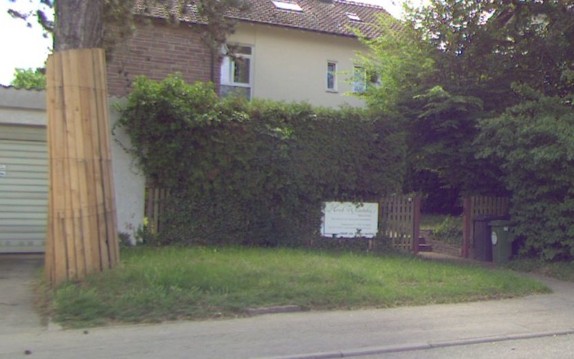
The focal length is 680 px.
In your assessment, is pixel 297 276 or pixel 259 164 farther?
pixel 259 164

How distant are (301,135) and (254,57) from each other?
13.2 meters

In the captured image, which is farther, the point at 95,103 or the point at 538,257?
the point at 538,257

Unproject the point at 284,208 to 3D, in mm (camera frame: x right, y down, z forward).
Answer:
(-7, 572, 14237)

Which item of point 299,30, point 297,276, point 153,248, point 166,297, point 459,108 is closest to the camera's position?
point 166,297

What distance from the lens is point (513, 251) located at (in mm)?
14125

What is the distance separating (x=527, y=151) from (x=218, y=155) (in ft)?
20.1

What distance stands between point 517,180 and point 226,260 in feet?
19.7

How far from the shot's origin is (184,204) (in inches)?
572

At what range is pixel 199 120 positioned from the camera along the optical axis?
14.1 meters

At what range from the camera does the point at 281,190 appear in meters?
14.4

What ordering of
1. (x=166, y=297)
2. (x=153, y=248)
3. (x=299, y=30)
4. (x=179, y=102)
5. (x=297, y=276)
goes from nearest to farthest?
(x=166, y=297) < (x=297, y=276) < (x=153, y=248) < (x=179, y=102) < (x=299, y=30)

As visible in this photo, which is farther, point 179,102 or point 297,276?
point 179,102

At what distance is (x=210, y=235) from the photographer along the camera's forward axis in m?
14.5

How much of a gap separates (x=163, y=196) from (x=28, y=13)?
400cm

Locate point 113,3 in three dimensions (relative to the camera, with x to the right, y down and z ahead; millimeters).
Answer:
(-3282, -3282, 14286)

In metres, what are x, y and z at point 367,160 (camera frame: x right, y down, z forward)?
(1.73, -0.39, 14.68)

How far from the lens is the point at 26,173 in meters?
14.4

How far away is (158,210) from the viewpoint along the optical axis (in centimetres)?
1445

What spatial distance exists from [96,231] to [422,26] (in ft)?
25.2

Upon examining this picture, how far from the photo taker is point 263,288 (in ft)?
29.8

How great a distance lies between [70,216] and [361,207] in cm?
676

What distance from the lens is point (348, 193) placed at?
15.1 metres
